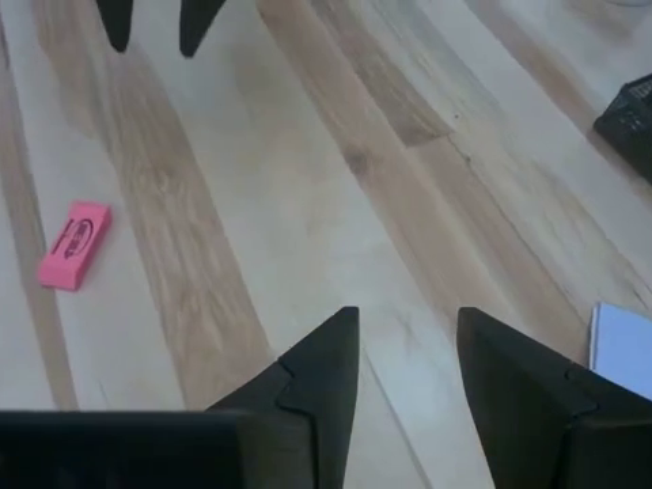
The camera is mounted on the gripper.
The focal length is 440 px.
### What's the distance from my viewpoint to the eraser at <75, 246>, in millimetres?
248

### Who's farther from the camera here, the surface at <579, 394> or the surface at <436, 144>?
surface at <436, 144>

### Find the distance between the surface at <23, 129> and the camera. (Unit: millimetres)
297

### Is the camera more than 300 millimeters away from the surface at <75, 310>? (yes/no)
no

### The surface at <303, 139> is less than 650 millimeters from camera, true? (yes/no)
yes

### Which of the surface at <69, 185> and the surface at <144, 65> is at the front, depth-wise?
surface at <69, 185>

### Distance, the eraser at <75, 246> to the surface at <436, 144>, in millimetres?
226

